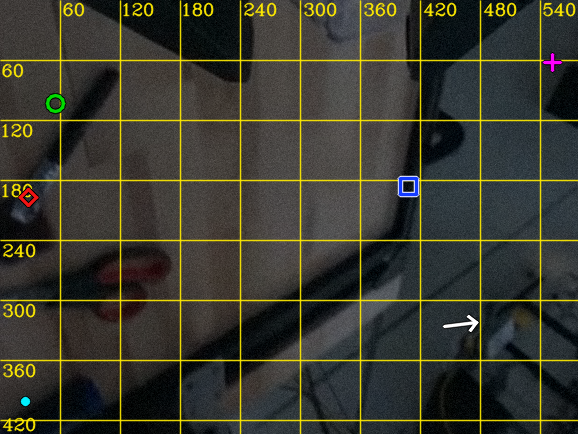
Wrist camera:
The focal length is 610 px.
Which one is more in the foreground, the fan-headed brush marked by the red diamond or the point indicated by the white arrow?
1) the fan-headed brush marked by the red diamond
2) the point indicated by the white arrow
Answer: 1) the fan-headed brush marked by the red diamond
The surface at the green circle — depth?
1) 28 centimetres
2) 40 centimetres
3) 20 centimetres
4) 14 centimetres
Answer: 2) 40 centimetres
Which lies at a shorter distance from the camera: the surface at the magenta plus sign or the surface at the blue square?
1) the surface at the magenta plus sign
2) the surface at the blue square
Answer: 2) the surface at the blue square
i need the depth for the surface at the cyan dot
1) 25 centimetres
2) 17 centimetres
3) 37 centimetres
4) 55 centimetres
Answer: 4) 55 centimetres
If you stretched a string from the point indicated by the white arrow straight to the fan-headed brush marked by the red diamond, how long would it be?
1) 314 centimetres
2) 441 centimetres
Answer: 2) 441 centimetres
